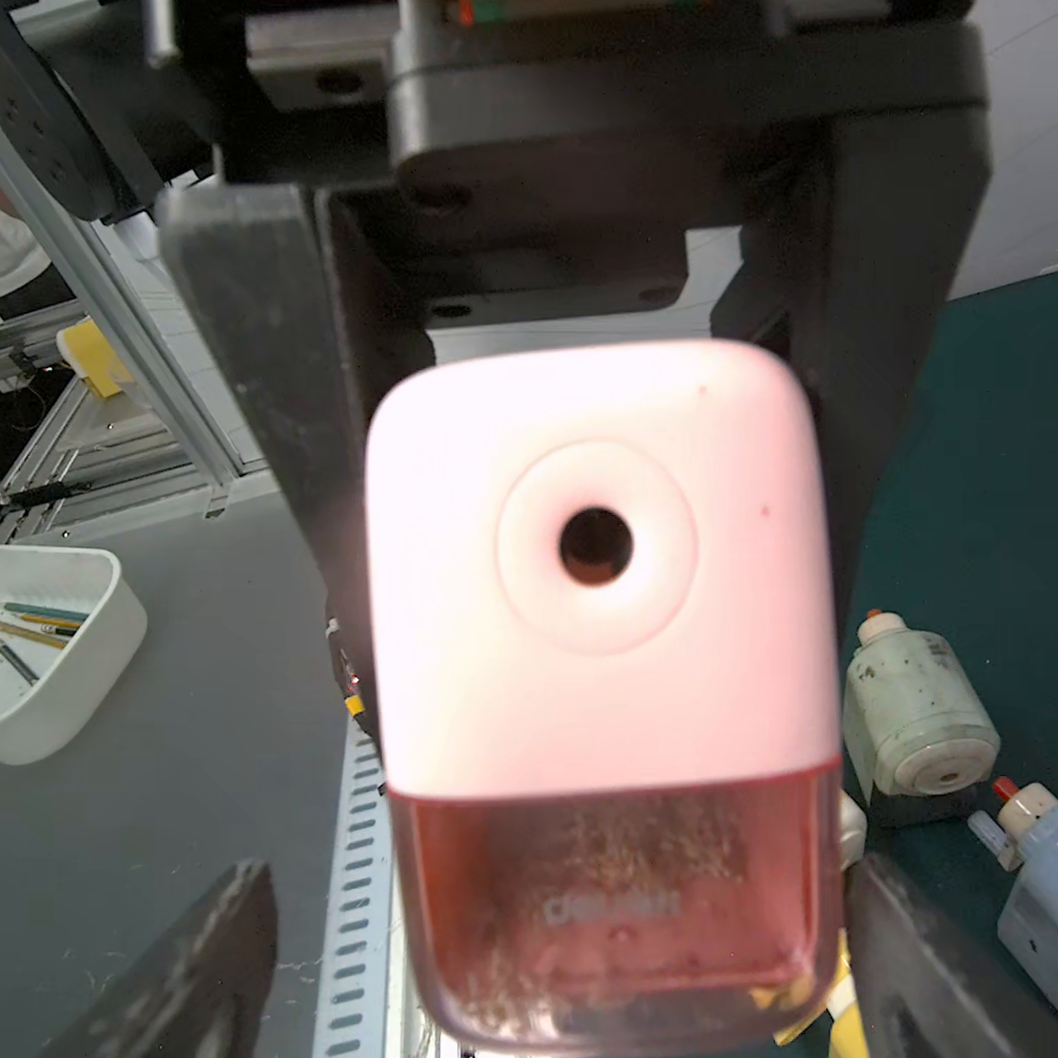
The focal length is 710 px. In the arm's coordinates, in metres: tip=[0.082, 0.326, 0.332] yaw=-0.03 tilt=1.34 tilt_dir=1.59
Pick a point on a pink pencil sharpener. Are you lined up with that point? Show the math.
Pink pencil sharpener: at (591, 562)
Spot straight below the gripper: (555, 901)
Gap right in the image: about 0.012 m
Gap up in the image: about 0.015 m
Image right, in the arm's axes = (cos(yaw), sin(yaw)) = (cos(-0.03), sin(-0.03)) = (1.000, -0.030)
Image up, in the arm's axes = (-sin(yaw), cos(yaw)) = (0.030, 1.000)
Move = gap right * image right + gap up * image up = 0.012 * (1.000, -0.030) + 0.015 * (0.030, 1.000) = (0.012, 0.015) m
Target = tip + move = (0.082, 0.326) + (0.012, 0.015) = (0.094, 0.341) m
Distance to move = sqrt(0.012^2 + 0.015^2) = 0.019 m
Lined up (within 0.02 m)? 0.019 < 0.02, so yes
